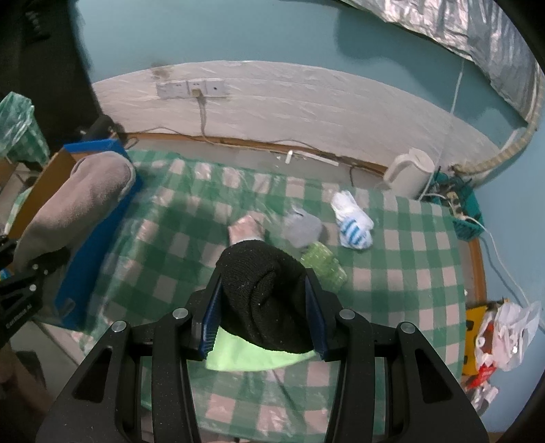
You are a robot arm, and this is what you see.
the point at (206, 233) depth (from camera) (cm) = 31
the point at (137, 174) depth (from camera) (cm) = 33
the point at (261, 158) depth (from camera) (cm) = 91
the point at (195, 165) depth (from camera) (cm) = 35
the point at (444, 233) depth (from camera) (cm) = 31
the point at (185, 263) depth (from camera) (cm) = 28
